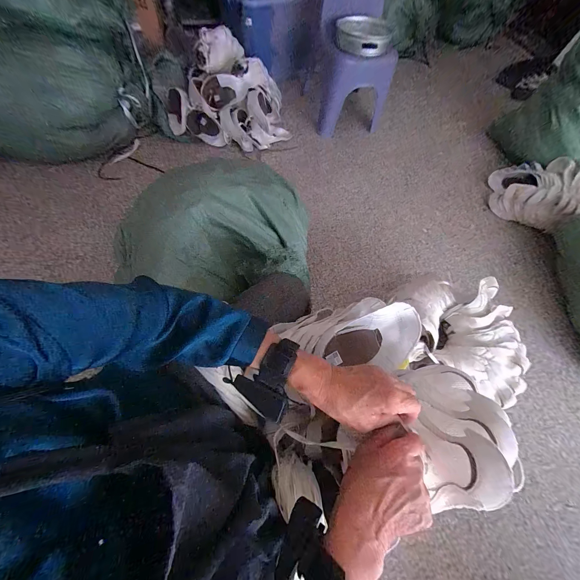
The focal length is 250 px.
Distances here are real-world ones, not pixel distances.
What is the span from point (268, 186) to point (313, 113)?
2.823 ft

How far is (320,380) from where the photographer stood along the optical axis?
0.959 ft

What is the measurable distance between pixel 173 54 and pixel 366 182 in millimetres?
1225

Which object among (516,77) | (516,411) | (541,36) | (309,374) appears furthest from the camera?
(516,77)

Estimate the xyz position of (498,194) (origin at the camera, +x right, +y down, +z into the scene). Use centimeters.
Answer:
(97.6, -44.7, 117.2)

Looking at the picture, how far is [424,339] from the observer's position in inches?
25.61

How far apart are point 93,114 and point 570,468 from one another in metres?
2.247

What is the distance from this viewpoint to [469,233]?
3.757 ft

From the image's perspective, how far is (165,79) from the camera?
1.206 m

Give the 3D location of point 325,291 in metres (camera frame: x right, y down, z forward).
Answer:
(0.142, 0.008, 0.991)

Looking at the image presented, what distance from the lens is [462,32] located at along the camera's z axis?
1.678 m

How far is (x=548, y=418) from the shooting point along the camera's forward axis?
86.8 cm

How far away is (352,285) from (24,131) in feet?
5.018

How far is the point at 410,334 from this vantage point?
0.457 m

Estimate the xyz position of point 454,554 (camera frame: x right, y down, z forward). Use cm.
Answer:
(45.8, 73.9, 69.8)

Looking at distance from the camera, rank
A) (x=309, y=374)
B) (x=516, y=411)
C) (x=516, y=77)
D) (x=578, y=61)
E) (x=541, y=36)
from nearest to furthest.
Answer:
(x=309, y=374)
(x=516, y=411)
(x=578, y=61)
(x=541, y=36)
(x=516, y=77)

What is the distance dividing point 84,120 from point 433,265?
1.650 m

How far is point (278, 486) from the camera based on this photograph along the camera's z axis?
38.2cm

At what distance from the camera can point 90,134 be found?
1137 mm

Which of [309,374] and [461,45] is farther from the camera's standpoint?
[461,45]

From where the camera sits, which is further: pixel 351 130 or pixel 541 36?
pixel 541 36

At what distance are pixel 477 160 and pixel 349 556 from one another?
1.736m

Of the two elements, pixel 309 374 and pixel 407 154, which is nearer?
pixel 309 374
